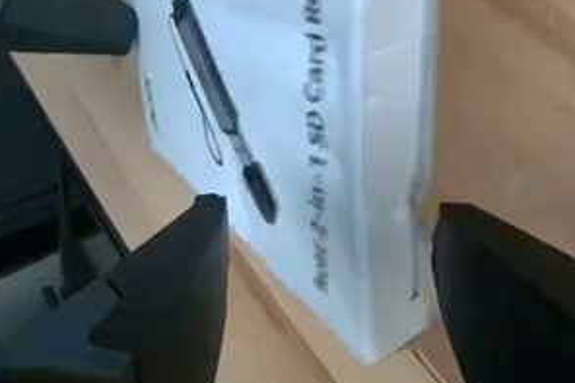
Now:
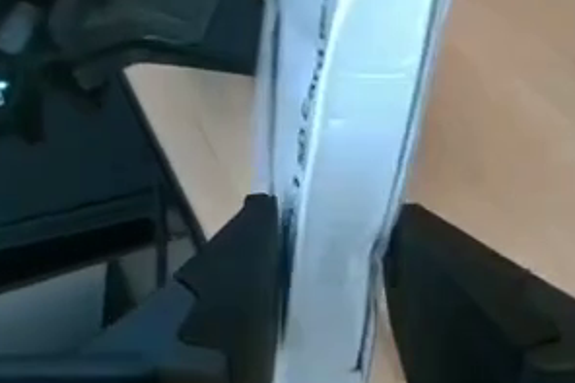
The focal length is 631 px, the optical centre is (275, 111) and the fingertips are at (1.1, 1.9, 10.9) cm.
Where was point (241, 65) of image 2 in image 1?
[78, 43]
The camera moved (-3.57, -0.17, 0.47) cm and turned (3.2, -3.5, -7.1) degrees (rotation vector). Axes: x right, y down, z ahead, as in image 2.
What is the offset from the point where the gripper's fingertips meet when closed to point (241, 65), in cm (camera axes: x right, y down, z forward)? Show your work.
In image 1: (78, 43)
Lens distortion: small
Corrected for the turn = (78, 43) rotated by (-3.2, 3.5, 7.1) degrees = (128, 58)
Disparity in x = 128 - 241 = -113 px
Pixels from centre = 128 - 275 = -147 px
Depth = (focal length * move right - pixels from centre * move ahead) / disparity = (631 * (-3.57) - (-147) * 0.47) / (-113) = (-2252.67 - (-69.09)) / (-113) = -2183.58 / (-113) = 19.3 cm
Right of the camera = (x - centre x) * depth / focal length = (241 - 275) * 19.3 / 631 = -1.0 cm
Down from the camera = (y - centre y) * depth / focal length = (65 - 111) * 19.3 / 631 = -1.4 cm
Offset = (right, down, depth) - fingertips = (-1.0, -1.4, 19.3) - (1.1, 1.9, 10.9) = (-2.1, -3.3, 8.4) cm
Would closing now pinch that exact spot? no
